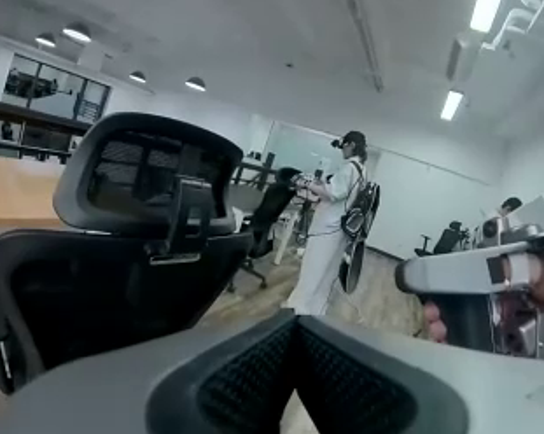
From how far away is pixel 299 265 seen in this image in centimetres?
342.5

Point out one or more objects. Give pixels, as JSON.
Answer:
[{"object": "black mesh office chair", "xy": [114, 275]}]

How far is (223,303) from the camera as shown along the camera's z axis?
82.12 inches

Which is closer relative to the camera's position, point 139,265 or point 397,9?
point 139,265

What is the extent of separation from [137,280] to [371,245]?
5430mm

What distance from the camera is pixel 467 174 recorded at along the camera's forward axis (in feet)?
14.530

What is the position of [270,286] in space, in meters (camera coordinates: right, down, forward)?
(-0.022, 0.694, 2.627)

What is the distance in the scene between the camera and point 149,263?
0.413m

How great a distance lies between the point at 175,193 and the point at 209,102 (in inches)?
268.72

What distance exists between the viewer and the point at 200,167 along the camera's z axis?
1.519 ft

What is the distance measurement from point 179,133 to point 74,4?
7157mm

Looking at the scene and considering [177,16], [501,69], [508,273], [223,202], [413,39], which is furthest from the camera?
[177,16]

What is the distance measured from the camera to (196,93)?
6.490 metres

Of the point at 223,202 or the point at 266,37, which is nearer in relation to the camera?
the point at 223,202

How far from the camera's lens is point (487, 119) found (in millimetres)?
3884

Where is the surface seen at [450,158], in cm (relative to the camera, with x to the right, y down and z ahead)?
(363.2, -113.0, 457.9)

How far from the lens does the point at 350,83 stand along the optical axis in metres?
5.255

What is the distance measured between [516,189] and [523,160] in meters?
0.542
